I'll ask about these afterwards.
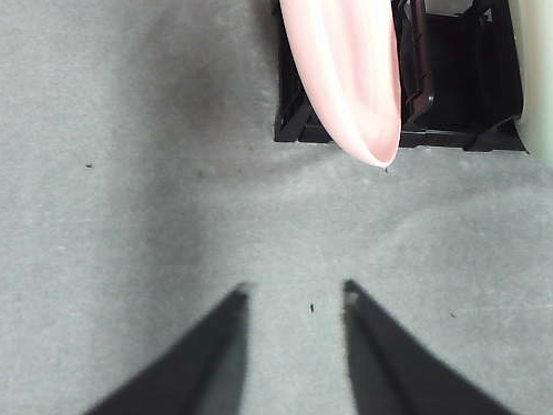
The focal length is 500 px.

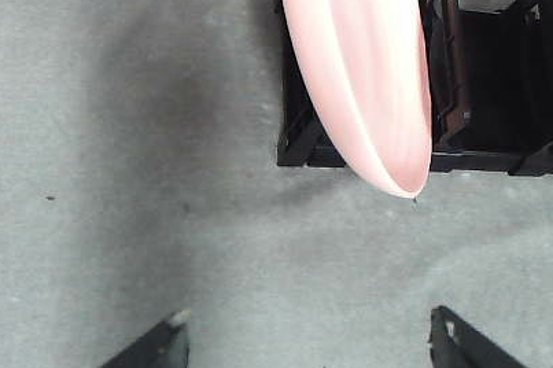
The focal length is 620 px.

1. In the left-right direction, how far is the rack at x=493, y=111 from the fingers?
12.3 centimeters to the right to line up with the rack at x=493, y=111.
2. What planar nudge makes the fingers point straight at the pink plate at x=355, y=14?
Needs 2.3 centimeters to the right and 3.7 centimeters up to point at the pink plate at x=355, y=14.
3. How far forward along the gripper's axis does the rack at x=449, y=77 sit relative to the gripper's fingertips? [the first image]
About 32.0 centimeters.
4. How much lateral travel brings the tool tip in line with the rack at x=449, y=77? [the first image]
That's 12.6 centimeters to the right.
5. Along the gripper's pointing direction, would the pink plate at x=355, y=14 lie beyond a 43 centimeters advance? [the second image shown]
no
